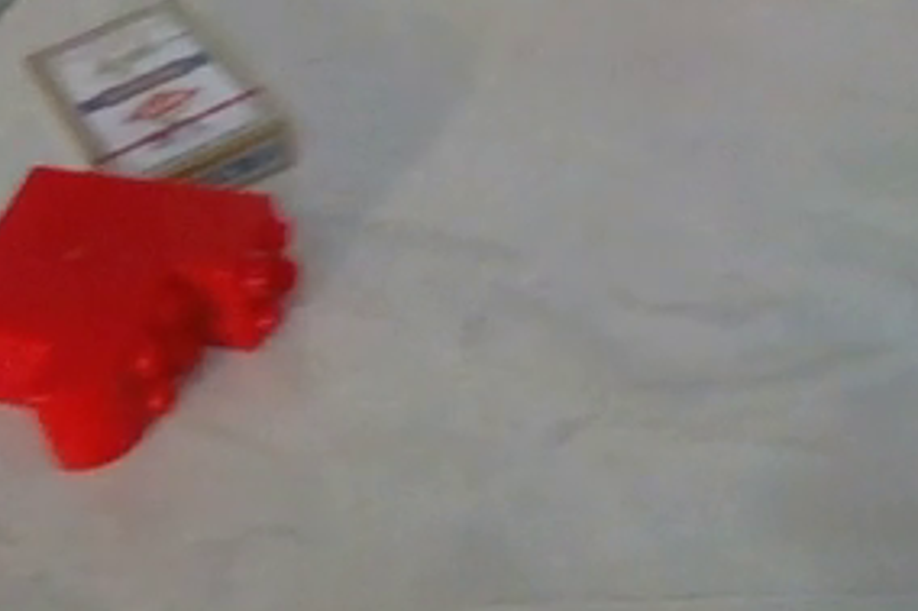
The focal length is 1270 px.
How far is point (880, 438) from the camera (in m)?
0.307
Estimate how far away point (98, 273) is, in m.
0.335
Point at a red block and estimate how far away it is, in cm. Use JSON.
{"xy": [105, 311], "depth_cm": 32.5}
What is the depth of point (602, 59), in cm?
42.3
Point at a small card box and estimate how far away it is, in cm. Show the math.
Pixel: (166, 88)
Edges: (85, 157), (230, 66)
Size in the image = √((230 - 85)² + (157 - 66)²) = 171 px
Real size ≈ 5.7 cm
Distance from the camera = focal length × real size / size in the image = 1270 × 5.7 / 171 = 42.3 cm
